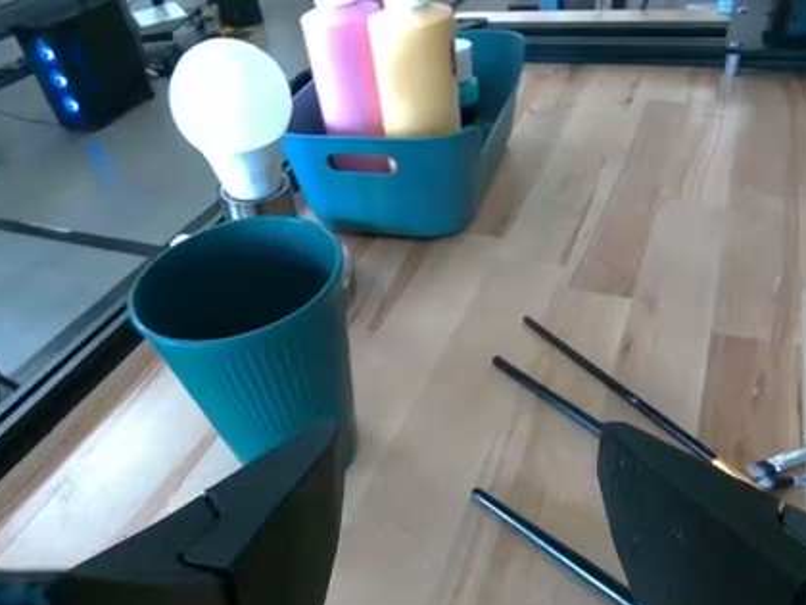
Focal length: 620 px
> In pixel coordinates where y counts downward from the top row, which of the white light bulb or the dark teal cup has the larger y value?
the dark teal cup
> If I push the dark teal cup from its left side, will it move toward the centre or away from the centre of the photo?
toward the centre
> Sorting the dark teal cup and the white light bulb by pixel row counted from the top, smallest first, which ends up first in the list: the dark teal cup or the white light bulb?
the white light bulb
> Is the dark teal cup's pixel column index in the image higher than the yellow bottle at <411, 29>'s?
no
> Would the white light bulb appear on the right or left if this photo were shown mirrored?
right
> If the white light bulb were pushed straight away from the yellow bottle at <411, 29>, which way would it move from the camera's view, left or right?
left
